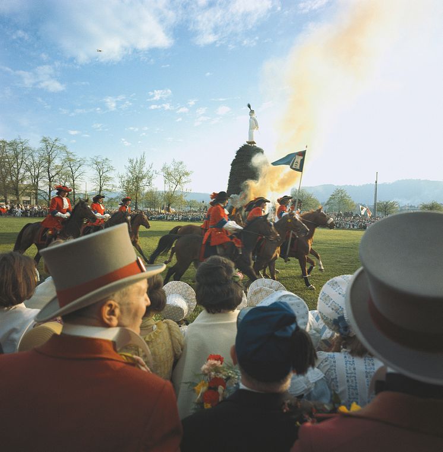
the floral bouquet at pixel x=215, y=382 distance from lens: 1904 mm
